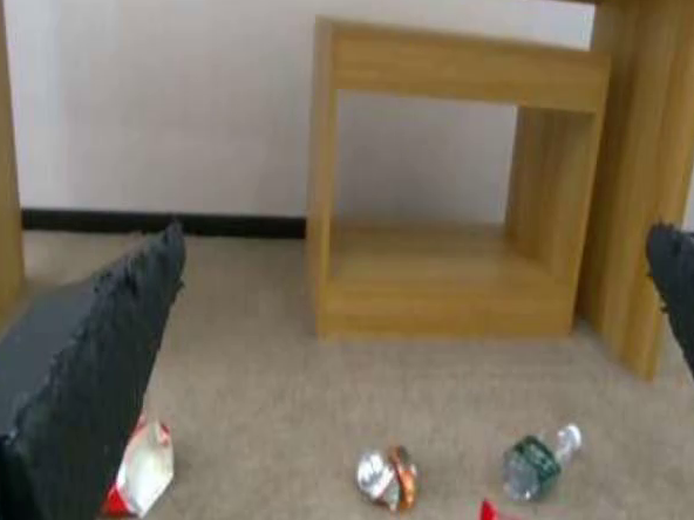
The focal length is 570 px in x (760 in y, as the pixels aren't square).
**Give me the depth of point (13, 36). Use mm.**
1389 mm

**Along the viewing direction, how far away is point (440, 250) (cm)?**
135.3 cm

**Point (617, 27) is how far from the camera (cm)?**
118.8 cm

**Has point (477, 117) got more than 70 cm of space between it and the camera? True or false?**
true

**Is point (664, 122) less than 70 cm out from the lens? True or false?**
false

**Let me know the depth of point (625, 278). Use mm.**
1152 mm

